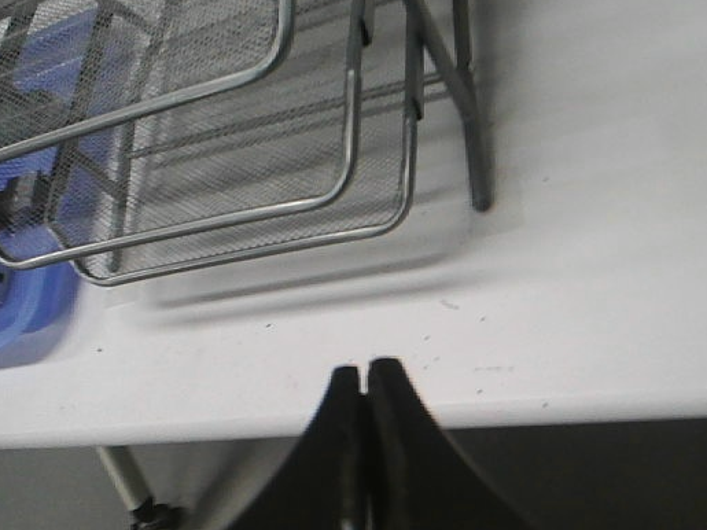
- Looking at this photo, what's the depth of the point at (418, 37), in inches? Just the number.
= 13.8
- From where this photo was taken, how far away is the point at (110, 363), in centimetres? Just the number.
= 47.0
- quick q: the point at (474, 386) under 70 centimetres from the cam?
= Yes.
